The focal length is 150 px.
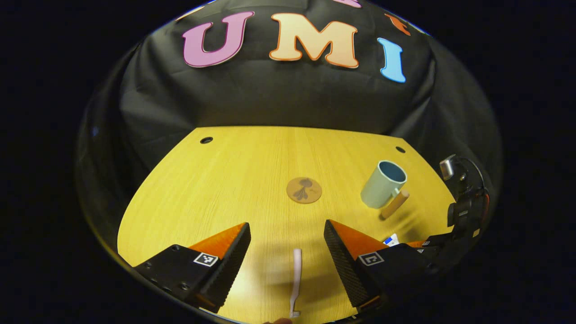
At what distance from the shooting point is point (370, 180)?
26.1 cm

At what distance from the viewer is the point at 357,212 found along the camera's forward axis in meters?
0.257

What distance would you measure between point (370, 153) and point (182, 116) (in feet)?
2.537

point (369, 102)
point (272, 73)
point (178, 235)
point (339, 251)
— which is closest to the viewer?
point (339, 251)

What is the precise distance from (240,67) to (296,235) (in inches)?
22.29

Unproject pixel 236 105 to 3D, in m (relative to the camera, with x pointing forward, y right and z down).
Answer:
(0.481, -0.192, -0.255)

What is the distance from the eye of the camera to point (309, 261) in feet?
0.589

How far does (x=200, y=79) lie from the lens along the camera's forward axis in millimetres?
371

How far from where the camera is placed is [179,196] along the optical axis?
25.5cm

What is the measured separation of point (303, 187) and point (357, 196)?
13.0 cm

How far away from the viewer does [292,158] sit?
0.397 m

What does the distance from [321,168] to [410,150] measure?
0.558m

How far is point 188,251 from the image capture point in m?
0.061

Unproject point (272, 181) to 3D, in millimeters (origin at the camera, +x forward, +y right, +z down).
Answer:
(322, -35, 44)

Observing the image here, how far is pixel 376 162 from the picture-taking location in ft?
1.383

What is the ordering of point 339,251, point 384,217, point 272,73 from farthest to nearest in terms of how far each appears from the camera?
point 272,73
point 384,217
point 339,251

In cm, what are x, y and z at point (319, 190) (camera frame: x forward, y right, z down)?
(29.7, 6.8, 6.2)

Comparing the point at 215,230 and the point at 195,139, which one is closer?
the point at 215,230

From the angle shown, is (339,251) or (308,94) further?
(308,94)

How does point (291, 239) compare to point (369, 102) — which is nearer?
point (291, 239)

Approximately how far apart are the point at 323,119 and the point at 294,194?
0.411 m

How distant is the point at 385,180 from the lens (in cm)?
21.9

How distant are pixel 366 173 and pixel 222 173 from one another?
1.278 feet
